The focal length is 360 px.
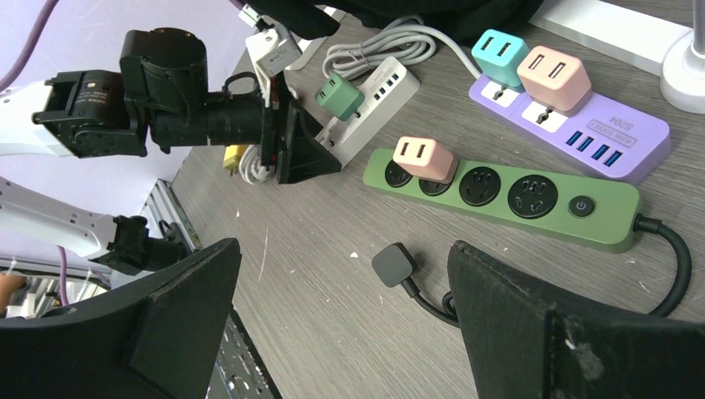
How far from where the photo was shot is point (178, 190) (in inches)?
32.18

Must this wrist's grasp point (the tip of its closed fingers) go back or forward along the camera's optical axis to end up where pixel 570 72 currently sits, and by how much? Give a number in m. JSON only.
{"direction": "forward", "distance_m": 0.095}

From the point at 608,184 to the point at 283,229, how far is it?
1.272 ft

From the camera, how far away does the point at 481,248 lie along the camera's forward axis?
12.76 inches

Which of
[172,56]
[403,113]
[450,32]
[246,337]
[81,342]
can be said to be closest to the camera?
[81,342]

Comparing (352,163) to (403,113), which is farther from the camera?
(352,163)

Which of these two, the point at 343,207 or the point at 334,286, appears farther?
the point at 343,207

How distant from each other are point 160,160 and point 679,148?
96.1cm

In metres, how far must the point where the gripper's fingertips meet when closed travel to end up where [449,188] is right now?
0.208

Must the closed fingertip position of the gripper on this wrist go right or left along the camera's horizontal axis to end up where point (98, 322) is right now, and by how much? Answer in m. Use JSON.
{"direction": "left", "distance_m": 0.044}

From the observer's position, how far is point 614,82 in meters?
0.293

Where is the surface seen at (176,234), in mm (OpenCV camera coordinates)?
(-349, 63, 729)

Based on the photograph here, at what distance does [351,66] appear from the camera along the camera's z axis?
489 mm

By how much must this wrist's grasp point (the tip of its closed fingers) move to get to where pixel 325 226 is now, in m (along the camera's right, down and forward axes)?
(-0.026, 0.011, 0.316)

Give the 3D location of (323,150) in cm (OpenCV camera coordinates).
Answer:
(-2.8, -6.3, 42.3)

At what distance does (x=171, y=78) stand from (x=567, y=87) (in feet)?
1.028

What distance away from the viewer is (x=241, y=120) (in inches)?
14.92

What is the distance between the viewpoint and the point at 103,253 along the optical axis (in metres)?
0.568

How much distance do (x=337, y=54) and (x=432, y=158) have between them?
0.273m

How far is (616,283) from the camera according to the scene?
0.253 meters

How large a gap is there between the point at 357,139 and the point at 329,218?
0.350 ft

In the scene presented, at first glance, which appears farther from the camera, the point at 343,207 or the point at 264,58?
the point at 343,207

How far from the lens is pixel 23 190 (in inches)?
19.03

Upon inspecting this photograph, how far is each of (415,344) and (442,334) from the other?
0.030 metres

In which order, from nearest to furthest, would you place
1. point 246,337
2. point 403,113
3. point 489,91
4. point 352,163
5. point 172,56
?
point 172,56 → point 489,91 → point 403,113 → point 352,163 → point 246,337

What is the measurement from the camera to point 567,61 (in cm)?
24.7

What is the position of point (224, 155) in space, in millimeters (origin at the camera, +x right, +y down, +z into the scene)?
(-246, -98, 716)
